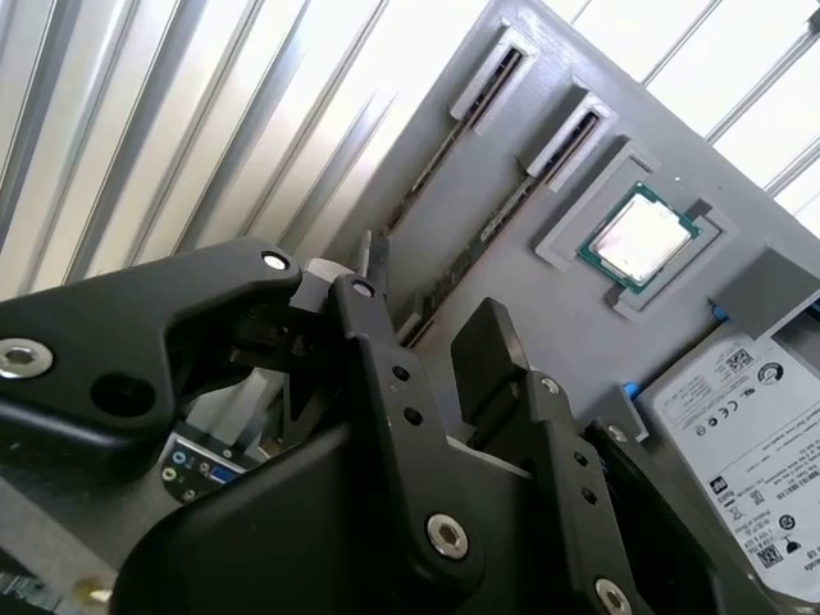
<question>How far should the jaws open to grab the square processor? (in millimetres)</question>
<answer>36</answer>
